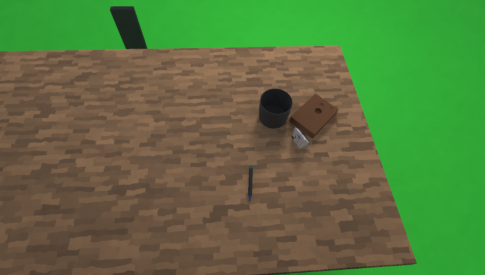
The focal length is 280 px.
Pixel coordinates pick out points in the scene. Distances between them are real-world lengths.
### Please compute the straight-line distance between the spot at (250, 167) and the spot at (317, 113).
approximately 0.313m

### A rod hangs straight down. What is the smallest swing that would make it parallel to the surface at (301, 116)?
approximately 90 deg

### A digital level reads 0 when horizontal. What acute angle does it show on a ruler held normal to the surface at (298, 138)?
approximately 1 deg

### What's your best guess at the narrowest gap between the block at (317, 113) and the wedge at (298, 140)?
approximately 0.007m

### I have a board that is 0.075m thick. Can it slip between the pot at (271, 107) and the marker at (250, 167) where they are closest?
yes

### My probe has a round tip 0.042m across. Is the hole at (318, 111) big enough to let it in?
no

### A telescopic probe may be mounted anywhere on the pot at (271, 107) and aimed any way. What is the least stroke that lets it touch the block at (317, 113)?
approximately 0.008m

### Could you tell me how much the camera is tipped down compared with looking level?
approximately 59 deg

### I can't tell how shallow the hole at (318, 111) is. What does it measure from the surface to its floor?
approximately 0.010m

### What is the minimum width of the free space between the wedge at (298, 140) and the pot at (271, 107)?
approximately 0.048m

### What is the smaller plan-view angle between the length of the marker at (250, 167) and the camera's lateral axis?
approximately 88 deg

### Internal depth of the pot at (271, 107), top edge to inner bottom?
approximately 0.085m

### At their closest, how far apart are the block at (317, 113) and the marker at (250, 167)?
approximately 0.219m

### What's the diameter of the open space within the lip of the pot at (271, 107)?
approximately 0.103m

